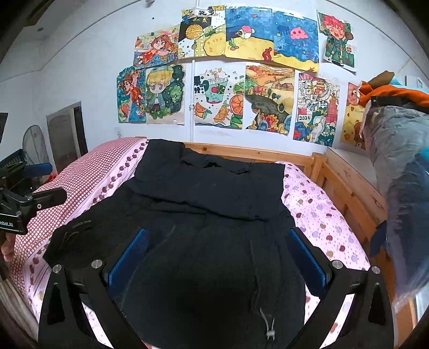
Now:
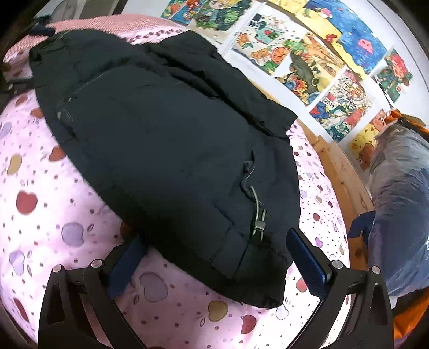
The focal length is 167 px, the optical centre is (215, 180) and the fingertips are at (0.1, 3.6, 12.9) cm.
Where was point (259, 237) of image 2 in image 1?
[272, 340]
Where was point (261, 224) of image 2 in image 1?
[271, 332]
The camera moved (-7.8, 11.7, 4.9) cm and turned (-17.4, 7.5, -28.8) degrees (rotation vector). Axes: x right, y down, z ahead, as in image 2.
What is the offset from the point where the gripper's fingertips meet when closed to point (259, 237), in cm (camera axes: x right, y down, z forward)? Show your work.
Match in image 1: (272, 340)
Lens distortion: too large to triangulate
Depth ~ 14.2 cm
Right of the camera ~ 4.0 cm
Down from the camera ~ 5.2 cm
Offset = (right, down, depth) - fingertips = (4.0, 5.2, 14.2) - (0.1, 3.6, 12.9) = (3.9, 1.6, 1.3) cm
Between the fingers? maybe
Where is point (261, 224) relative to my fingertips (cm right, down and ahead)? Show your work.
Match in image 1: (271, 332)
Lens distortion: too large to triangulate
Depth ~ 14.7 cm
Right of the camera ~ 4.2 cm
Down from the camera ~ 4.1 cm
Offset = (right, down, depth) - fingertips = (4.2, 4.1, 14.7) - (0.1, 3.6, 12.9) = (4.1, 0.5, 1.8) cm
Between the fingers? no
